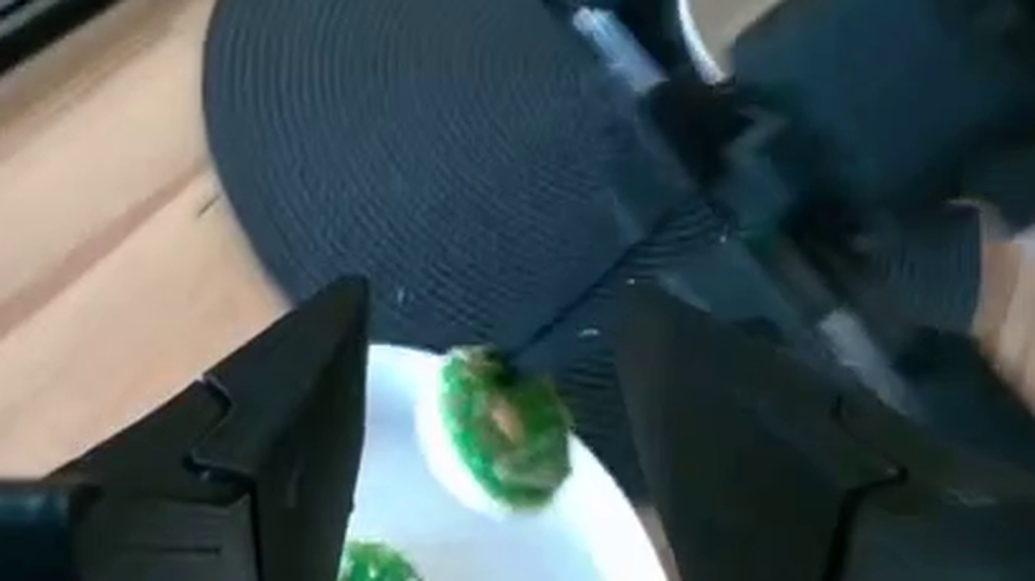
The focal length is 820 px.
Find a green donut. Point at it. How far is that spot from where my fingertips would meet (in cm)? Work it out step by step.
Where the fingertips would meet: at (514, 324), depth ≈ 11.0 cm
Green donut: at (508, 417), depth ≈ 21.8 cm
Forward = object depth − fingertip depth = 21.8 − 11.0 = 10.8 cm
Right of the fingertips ≈ 0.9 cm
Down from the fingertips ≈ 4.4 cm
Total distance = √(forward² + right² + down²) = √(10.8² + 0.9² + 4.4²) = 11.7 cm
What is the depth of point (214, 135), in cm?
34.6
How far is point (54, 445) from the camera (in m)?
0.267
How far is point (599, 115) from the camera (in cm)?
39.6
